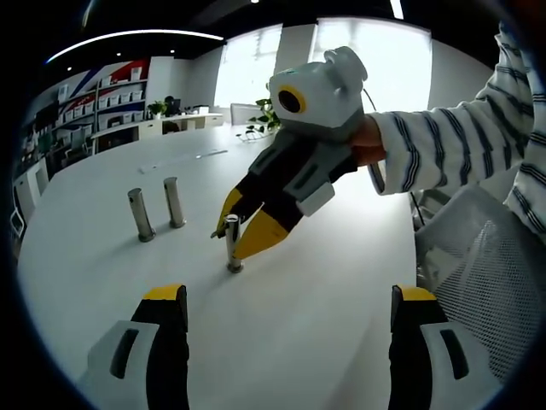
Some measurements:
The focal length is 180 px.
From the camera's viewpoint, the farther of point (209, 92) and point (150, 110) is point (209, 92).
The range from the camera to point (424, 234) is 268 mm.
When point (285, 139) and point (294, 114) are compared by distance to the camera, the closer is point (294, 114).
Looking at point (400, 166) and point (205, 75), the camera sits closer to point (400, 166).
